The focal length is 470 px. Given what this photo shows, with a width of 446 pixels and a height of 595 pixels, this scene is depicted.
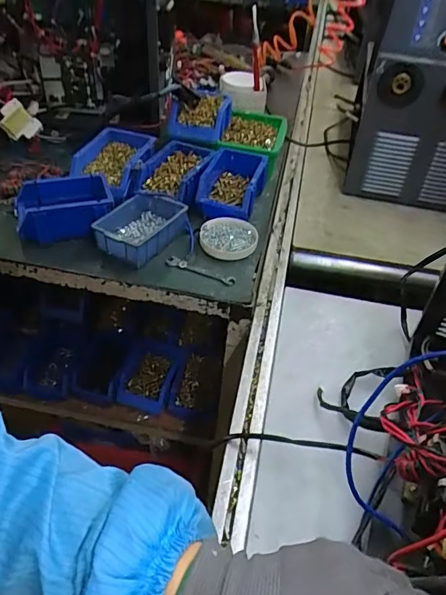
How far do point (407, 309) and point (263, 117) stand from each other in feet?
1.975

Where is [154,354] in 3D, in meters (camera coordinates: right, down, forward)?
(-0.163, 0.136, 1.118)

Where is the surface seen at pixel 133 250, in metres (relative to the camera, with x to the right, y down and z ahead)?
(-0.149, -0.079, 0.786)

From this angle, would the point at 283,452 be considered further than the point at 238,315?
No

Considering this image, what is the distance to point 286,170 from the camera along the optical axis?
44.35 inches

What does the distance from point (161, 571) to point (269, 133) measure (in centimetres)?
102.6

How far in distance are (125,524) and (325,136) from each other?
1203 mm

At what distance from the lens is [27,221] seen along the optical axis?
779mm

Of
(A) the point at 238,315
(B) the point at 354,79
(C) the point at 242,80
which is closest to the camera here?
(A) the point at 238,315

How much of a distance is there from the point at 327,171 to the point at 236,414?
2.364 feet

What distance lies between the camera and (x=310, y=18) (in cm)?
151.3

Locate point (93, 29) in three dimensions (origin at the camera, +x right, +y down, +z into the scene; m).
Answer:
(-0.313, -0.648, 1.143)

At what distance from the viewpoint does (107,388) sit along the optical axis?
104.1 cm

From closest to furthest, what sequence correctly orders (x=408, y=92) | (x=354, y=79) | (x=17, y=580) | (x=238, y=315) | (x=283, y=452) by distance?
1. (x=17, y=580)
2. (x=283, y=452)
3. (x=238, y=315)
4. (x=408, y=92)
5. (x=354, y=79)

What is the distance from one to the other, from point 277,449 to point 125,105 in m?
0.815

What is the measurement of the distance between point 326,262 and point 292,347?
24.5 centimetres

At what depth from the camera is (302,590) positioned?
0.806ft

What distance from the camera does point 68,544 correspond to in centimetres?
27.7

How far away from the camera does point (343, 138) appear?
4.180 ft

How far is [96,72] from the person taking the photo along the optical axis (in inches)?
44.99

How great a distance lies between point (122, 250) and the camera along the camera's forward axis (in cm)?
79.2

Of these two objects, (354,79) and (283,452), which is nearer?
(283,452)

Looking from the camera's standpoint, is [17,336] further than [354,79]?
No
